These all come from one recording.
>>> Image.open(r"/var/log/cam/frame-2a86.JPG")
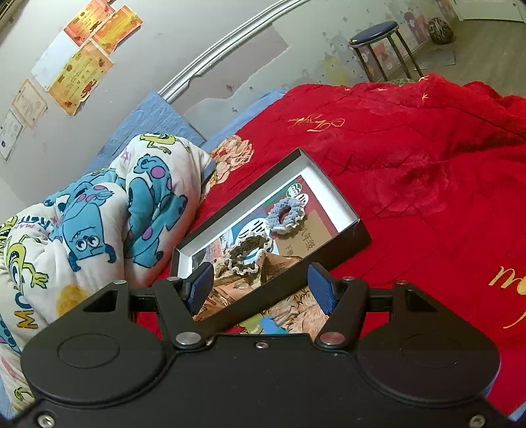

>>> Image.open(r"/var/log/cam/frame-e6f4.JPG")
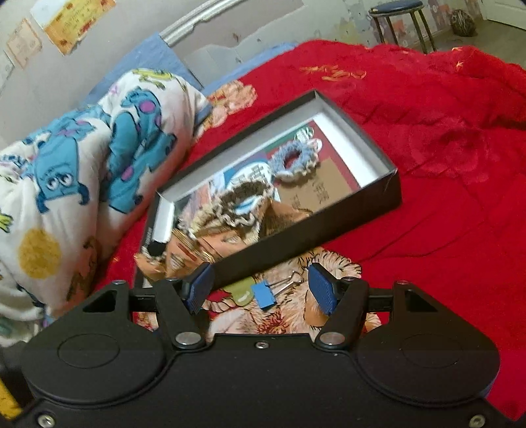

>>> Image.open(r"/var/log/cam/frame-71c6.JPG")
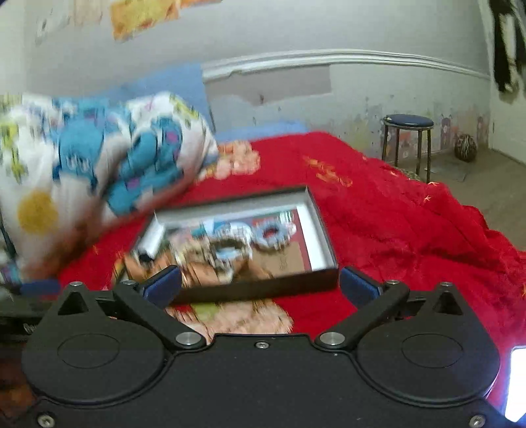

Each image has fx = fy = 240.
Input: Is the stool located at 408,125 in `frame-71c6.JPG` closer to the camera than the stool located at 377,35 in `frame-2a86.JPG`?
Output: no
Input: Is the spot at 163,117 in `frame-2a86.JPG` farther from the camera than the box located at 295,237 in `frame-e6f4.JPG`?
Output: yes
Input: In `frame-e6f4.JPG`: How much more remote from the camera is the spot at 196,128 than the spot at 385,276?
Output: approx. 46.2 centimetres
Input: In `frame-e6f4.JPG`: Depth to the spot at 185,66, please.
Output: approx. 101.6 centimetres
